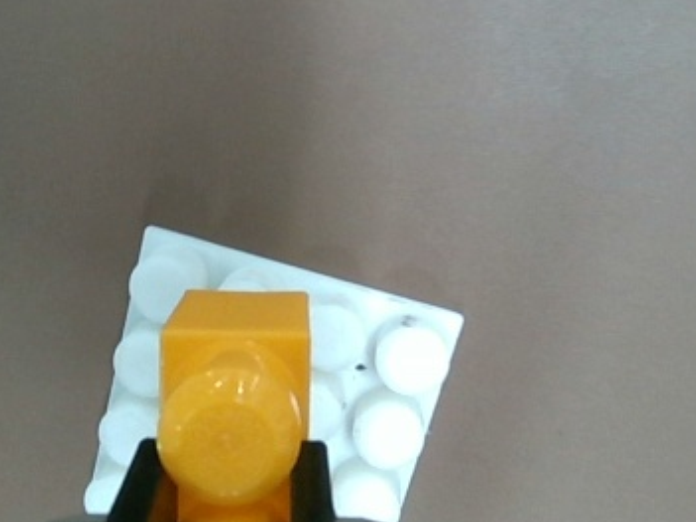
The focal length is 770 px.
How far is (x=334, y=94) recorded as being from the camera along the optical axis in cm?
28.1

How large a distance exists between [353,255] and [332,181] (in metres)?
0.03

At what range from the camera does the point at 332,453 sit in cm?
31.2

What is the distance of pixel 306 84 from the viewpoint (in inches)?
11.05

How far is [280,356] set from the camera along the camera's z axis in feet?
0.51

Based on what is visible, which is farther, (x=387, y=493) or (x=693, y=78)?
(x=387, y=493)

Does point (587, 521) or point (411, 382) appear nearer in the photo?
point (411, 382)

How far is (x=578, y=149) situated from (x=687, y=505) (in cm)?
14.8

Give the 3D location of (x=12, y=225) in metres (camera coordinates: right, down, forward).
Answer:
(-0.137, -0.014, 0.302)

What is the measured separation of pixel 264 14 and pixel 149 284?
4.26 inches

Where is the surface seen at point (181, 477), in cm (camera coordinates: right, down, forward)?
(-3.1, 4.0, 14.3)

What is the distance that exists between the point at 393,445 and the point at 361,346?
3.9 cm

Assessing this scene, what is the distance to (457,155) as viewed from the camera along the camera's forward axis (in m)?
0.28

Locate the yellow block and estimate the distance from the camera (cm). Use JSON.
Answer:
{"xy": [229, 405], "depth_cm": 14.0}

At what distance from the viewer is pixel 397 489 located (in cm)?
30.8

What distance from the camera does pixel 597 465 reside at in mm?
317

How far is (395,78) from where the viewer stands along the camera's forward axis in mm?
278

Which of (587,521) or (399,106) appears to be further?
(587,521)
